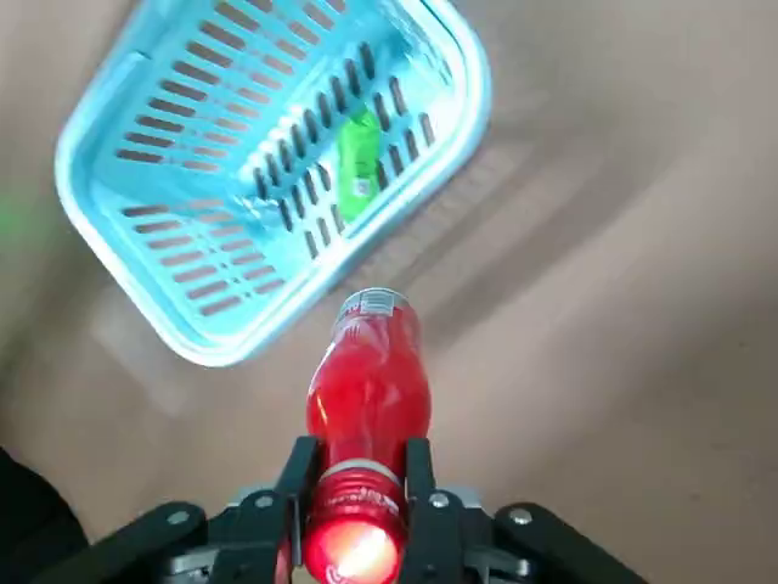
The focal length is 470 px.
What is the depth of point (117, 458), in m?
0.699
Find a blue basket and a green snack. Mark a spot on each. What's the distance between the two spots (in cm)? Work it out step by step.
Blue basket: at (198, 146), depth ≈ 46.6 cm
Green snack: at (360, 133), depth ≈ 43.1 cm
Difference in the image plane ≈ 16.3 cm
Depth difference = 46.6 - 43.1 = 3.5 cm
Straight-line distance = √(difference in the image plane² + depth difference²) = √(16.3² + 3.5²) = 16.7 cm
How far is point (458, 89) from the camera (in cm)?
27.6
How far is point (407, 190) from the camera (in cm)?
29.5
